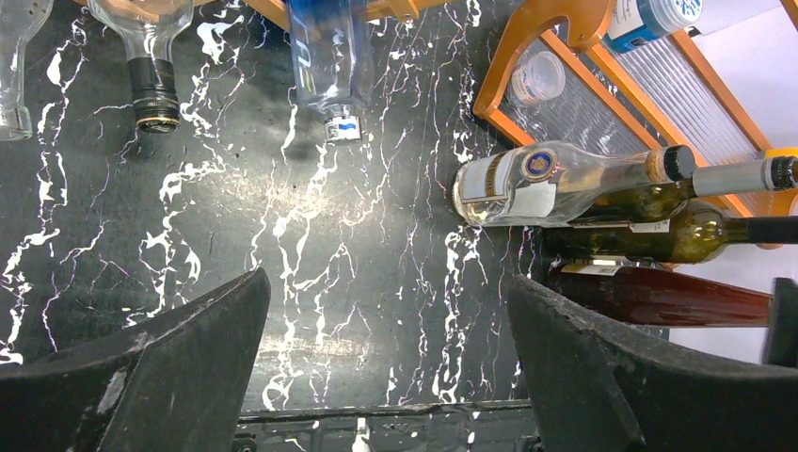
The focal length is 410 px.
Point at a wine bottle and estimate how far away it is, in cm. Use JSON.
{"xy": [533, 185], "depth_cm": 40.8}
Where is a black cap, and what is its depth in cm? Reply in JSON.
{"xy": [156, 107], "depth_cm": 28.0}
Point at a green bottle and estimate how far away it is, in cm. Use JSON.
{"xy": [685, 239], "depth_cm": 44.8}
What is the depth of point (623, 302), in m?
0.509
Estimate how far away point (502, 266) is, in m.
0.563
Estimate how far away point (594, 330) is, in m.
0.089
